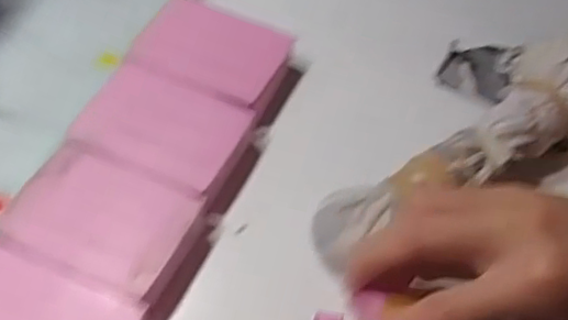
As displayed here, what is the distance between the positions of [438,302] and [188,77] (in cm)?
16.8

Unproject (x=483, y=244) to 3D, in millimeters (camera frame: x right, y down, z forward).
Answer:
(76, 32, 259)

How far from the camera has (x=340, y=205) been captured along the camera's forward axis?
304 millimetres

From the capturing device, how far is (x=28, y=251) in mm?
288

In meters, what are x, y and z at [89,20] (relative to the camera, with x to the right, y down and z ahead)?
(-0.105, -0.075, 0.382)

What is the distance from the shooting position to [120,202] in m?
0.304

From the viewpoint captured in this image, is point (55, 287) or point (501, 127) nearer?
point (55, 287)

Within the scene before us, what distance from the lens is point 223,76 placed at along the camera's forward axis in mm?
351

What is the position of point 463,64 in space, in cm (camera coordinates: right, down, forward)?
(10.0, -5.3, 38.3)

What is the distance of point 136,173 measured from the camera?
0.314 meters

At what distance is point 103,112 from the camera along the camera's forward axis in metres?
0.332

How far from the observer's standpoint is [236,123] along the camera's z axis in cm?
33.4

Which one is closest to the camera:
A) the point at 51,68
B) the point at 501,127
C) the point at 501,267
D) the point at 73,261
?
the point at 501,267

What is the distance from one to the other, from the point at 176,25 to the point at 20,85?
8.3 centimetres

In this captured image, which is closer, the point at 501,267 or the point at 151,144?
the point at 501,267

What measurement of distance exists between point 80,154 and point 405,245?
15.2 centimetres

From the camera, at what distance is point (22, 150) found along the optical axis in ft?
1.095

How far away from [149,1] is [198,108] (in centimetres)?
9.3

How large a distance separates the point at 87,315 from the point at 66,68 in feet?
0.474

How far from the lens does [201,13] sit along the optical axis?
0.372 meters

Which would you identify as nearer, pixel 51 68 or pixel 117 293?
pixel 117 293

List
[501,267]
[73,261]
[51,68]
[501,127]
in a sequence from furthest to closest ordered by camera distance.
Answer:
1. [51,68]
2. [501,127]
3. [73,261]
4. [501,267]
